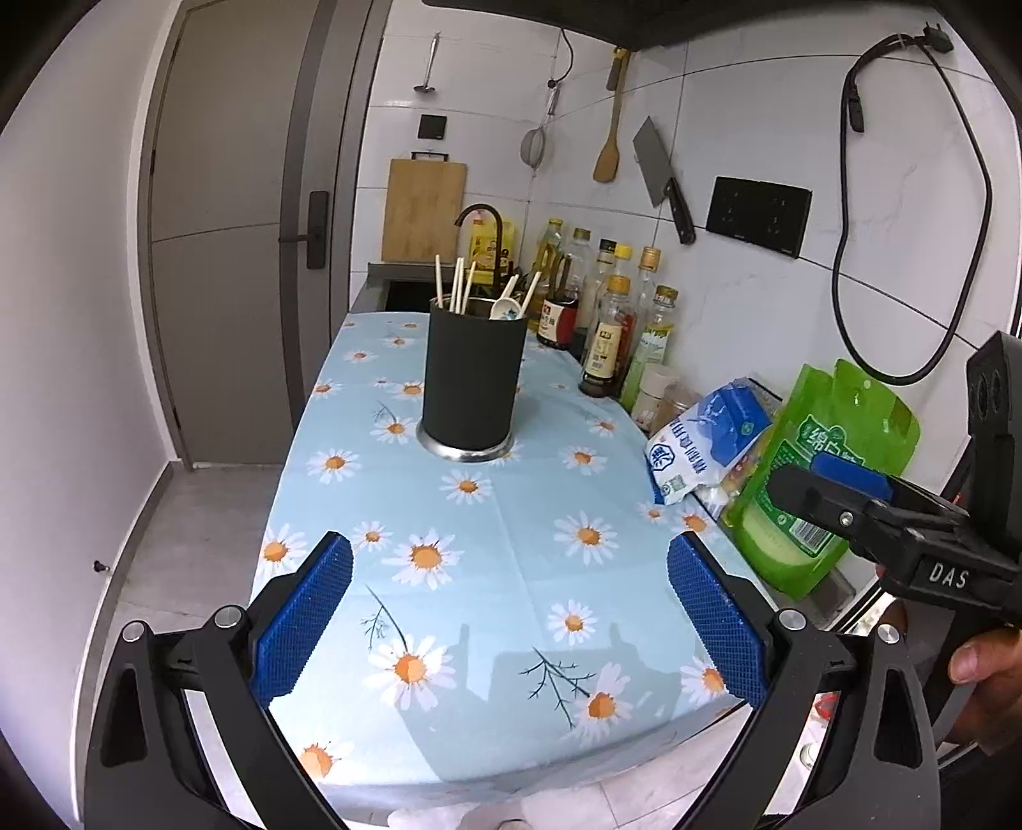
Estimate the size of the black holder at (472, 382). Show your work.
True size ≈ 19.1 cm
Opposite edges: (465, 461), (480, 298)
Size in the image = √((480 − 465)² + (461 − 298)²) = 164 px
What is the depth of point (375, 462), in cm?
41.0
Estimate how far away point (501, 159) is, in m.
1.117
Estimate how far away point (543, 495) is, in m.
0.412
